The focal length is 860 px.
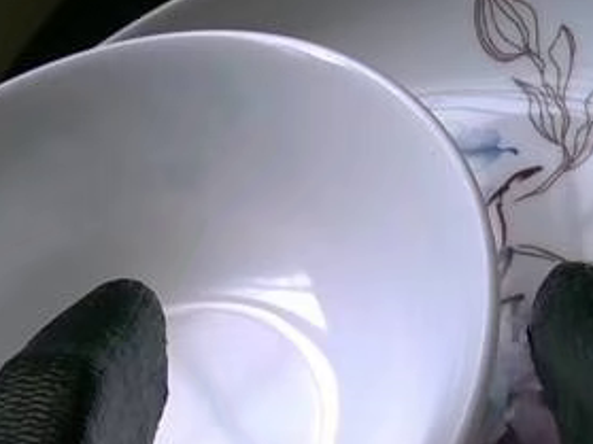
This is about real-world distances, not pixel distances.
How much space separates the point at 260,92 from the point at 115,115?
0.098ft

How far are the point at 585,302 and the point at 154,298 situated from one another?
0.051 m

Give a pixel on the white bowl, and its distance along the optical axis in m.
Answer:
(1, 258), 0.165 m

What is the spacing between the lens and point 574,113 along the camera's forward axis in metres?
0.168

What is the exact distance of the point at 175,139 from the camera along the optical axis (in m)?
0.160

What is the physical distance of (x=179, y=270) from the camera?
16.6 cm

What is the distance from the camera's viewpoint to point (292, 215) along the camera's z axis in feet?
0.500

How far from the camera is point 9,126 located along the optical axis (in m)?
0.162

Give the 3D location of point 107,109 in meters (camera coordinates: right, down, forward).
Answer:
(-0.035, -0.021, 0.160)

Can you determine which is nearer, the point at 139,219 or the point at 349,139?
the point at 349,139

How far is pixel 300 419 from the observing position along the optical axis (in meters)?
0.145

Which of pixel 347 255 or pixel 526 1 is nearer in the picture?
pixel 347 255

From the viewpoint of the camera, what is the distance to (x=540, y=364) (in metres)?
0.103

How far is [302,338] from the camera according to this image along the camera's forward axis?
152mm

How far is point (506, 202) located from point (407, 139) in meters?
0.046

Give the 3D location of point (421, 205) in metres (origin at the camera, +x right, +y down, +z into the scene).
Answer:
(0.018, -0.002, 0.124)

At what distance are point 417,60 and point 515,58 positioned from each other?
0.83 inches
